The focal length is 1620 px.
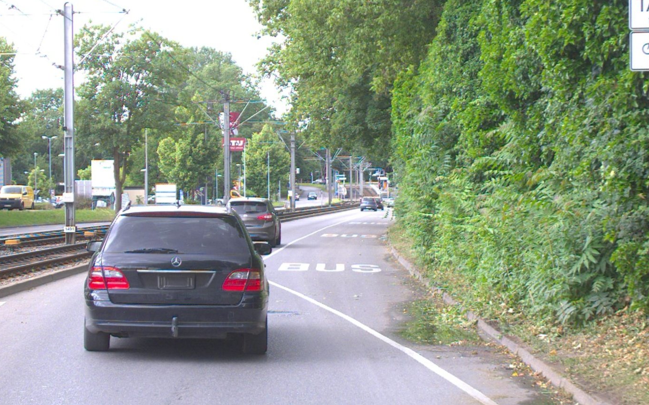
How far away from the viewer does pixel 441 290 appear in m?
26.7

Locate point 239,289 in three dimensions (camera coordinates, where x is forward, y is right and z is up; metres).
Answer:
(14.44, -0.76, -0.77)

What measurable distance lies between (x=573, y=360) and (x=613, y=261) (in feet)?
5.91

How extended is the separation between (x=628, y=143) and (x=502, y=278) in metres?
5.98

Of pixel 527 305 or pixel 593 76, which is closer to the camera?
pixel 593 76

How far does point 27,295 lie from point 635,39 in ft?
40.9

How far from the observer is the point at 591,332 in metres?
15.4

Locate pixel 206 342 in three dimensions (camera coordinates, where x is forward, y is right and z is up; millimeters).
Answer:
(14519, -1060, -1249)

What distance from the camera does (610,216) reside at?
1570 centimetres

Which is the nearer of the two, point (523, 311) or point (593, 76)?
point (593, 76)

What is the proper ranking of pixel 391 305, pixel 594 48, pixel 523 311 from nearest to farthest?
pixel 594 48, pixel 523 311, pixel 391 305

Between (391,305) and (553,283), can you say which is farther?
(391,305)

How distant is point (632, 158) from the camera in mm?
14079

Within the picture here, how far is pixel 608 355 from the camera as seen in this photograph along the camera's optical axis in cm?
1413

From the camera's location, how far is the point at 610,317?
620 inches

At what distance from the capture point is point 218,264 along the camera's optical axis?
14.4m

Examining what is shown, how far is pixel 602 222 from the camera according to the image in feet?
51.3

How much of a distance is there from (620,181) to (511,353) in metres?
2.83

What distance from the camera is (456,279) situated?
25819 millimetres

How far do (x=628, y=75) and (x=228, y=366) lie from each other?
4.47 metres

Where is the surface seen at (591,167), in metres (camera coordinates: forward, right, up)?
(16.60, 2.72, 0.35)

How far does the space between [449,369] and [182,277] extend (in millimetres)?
2566

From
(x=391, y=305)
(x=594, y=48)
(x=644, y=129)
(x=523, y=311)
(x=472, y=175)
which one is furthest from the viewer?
(x=472, y=175)
